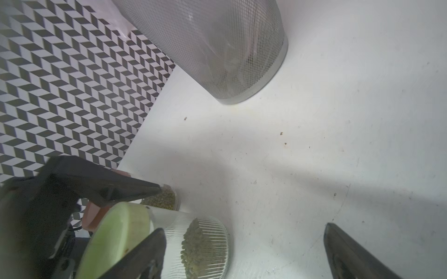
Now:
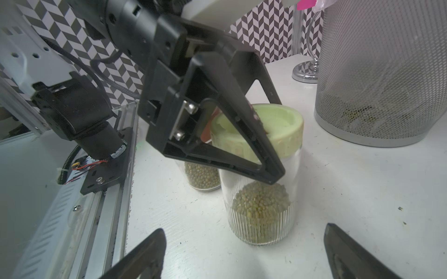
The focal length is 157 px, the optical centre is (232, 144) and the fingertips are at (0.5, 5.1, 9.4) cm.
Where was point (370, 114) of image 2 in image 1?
[230, 76]
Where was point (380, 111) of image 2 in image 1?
[233, 70]
